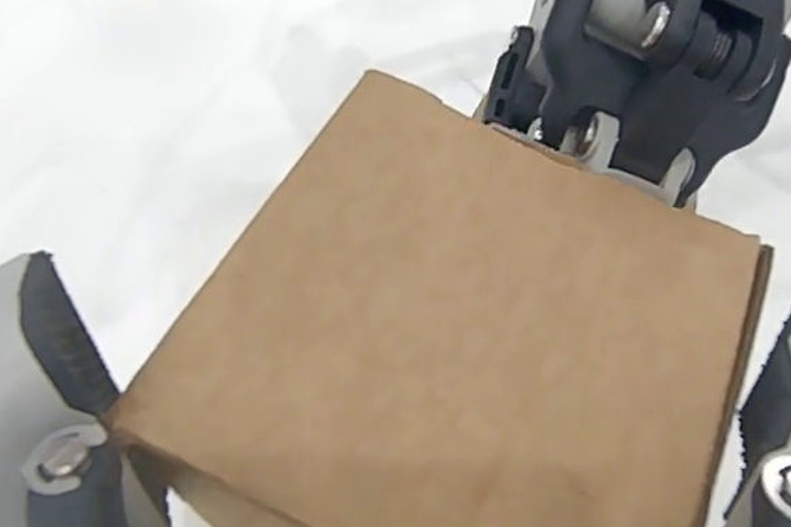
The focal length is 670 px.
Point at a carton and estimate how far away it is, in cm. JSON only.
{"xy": [460, 392], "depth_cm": 9.7}
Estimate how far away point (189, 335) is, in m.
0.098
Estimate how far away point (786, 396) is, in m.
0.102
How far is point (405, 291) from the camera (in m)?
0.106
